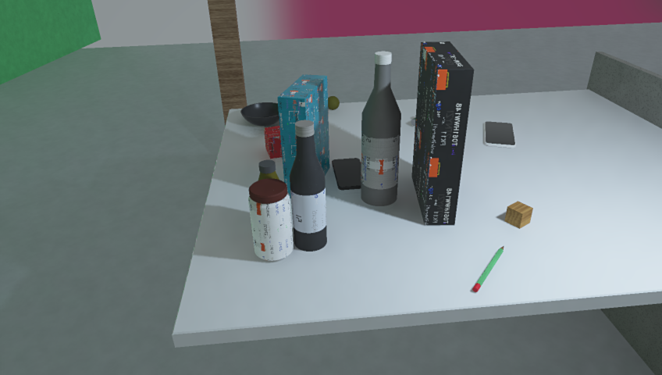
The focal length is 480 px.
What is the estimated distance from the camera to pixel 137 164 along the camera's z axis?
2666 millimetres

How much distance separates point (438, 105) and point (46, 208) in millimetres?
2147

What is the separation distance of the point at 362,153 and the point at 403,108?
0.582 meters

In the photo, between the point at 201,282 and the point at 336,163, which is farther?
the point at 336,163

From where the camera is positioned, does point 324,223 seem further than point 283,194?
Yes

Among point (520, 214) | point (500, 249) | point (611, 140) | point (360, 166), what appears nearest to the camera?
point (500, 249)

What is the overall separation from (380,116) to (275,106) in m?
0.611

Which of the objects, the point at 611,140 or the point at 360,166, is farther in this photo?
the point at 611,140

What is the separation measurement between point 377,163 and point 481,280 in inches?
11.78

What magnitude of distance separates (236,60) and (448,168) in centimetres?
164.5

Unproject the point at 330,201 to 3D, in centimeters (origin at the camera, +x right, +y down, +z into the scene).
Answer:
(-0.1, 3.0, 99.5)

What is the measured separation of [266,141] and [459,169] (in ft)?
1.739

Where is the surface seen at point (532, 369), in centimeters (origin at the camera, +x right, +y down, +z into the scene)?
(59.4, 53.6, 140.1)

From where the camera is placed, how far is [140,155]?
9.100 feet

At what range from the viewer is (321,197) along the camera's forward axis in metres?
0.805

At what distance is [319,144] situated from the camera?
3.359 ft

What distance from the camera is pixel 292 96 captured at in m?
0.905

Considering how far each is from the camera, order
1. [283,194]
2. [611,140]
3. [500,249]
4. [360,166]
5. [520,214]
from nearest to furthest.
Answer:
[283,194] → [500,249] → [520,214] → [360,166] → [611,140]

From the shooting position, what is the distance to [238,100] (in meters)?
2.343

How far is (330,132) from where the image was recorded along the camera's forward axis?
51.99 inches

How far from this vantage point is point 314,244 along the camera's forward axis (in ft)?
2.760

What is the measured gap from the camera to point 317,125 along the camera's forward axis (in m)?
0.990

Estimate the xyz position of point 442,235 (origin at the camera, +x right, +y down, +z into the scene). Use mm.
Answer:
(206, 89, 881)
